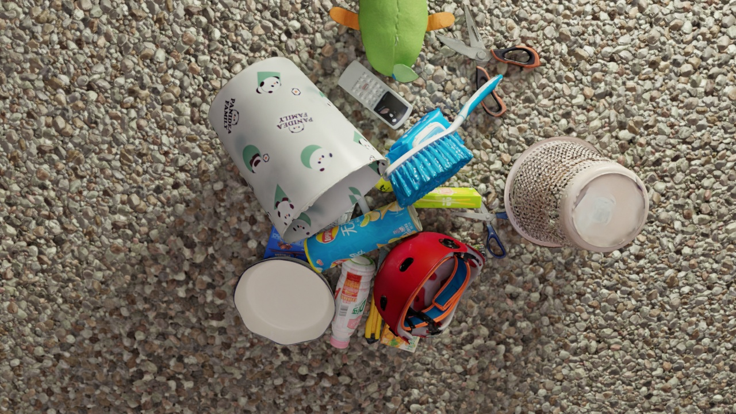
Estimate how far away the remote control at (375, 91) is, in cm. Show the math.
Edges: (344, 70), (406, 120)
Physical span parallel to the image plane ≈ 15.2 cm
Span in pixels = √((406 − 344)² + (120 − 70)²) = 80 px
Focal length ≈ 530 px
Distance from the camera = focal length × physical span ÷ span in pixels = 530 × 15.2 ÷ 80 = 100.7 cm
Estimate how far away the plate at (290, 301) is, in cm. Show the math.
Edges: (234, 301), (334, 301)
Physical span parallel to the image plane ≈ 20.3 cm
Span in pixels = 334 − 234 = 100 px
Distance from the camera = focal length × physical span ÷ span in pixels = 530 × 20.3 ÷ 100 = 107.6 cm
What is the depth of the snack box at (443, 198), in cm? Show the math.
Edges: (413, 203), (481, 203)
Physical span parallel to the image plane ≈ 13.0 cm
Span in pixels = 481 − 413 = 68 px
Distance from the camera = focal length × physical span ÷ span in pixels = 530 × 13.0 ÷ 68 = 101.3 cm
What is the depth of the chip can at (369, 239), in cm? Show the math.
Edges: (306, 257), (416, 212)
Physical span parallel to the image plane ≈ 21.9 cm
Span in pixels = √((416 − 306)² + (257 − 212)²) = 119 px
Distance from the camera = focal length × physical span ÷ span in pixels = 530 × 21.9 ÷ 119 = 97.5 cm
